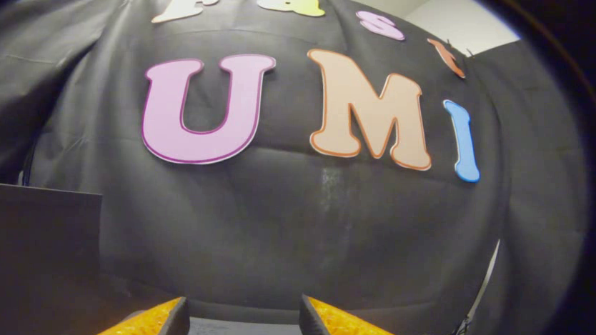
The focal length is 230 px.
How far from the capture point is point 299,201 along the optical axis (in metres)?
0.370

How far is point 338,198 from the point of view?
38.4 cm

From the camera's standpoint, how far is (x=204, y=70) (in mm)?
395

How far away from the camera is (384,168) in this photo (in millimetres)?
415

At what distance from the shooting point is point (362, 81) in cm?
44.9

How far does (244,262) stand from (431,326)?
1.662 ft

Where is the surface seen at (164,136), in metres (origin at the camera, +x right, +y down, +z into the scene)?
(-0.222, -0.070, 0.351)

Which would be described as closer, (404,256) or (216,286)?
(216,286)

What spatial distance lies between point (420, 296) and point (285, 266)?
324 millimetres

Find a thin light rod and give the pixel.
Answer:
(484, 285)

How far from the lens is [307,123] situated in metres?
0.399

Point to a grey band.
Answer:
[236,334]

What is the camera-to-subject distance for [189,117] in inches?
14.52

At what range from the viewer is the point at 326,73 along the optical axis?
432 mm

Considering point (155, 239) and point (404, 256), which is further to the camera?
point (404, 256)

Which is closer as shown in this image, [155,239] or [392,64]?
[155,239]

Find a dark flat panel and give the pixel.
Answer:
(3, 257)

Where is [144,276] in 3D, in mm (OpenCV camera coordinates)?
(-256, 206, 292)

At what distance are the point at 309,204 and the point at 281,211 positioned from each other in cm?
4.7

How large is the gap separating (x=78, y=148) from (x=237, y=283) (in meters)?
0.434
